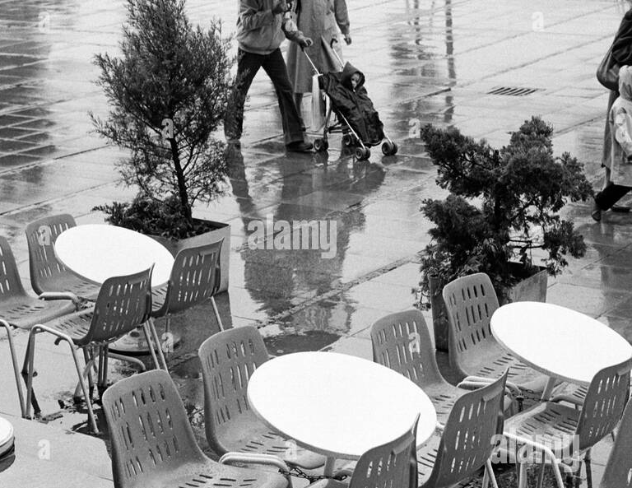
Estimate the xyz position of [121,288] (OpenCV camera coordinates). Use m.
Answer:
(-1.01, 0.23, 7.27)

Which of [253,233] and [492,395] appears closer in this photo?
[492,395]

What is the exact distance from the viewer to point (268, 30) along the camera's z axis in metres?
13.1

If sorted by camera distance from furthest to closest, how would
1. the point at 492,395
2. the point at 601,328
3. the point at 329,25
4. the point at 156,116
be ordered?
the point at 329,25 > the point at 156,116 > the point at 601,328 > the point at 492,395

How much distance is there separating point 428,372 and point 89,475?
166cm

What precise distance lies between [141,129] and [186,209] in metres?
0.62

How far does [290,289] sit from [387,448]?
4.80m

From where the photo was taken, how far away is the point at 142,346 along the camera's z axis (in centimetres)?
852

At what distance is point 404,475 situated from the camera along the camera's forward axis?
5.03 m

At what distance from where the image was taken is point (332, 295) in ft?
30.9

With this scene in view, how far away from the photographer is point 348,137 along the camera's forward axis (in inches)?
524

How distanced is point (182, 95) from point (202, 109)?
17 cm

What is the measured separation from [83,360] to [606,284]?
3.58 m

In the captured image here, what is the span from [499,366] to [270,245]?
12.9ft

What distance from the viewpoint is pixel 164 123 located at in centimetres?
928

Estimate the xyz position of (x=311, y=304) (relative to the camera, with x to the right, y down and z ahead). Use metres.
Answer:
(-0.03, 0.40, 9.26)

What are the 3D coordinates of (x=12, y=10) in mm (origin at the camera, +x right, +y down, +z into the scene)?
(-5211, -4016, 24165)

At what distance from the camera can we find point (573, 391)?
6.95 metres

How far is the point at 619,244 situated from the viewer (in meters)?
10.4

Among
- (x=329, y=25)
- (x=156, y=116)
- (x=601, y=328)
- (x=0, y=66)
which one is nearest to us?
(x=601, y=328)

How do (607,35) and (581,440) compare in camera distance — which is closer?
(581,440)

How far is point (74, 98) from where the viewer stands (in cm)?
1628

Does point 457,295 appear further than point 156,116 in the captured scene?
No
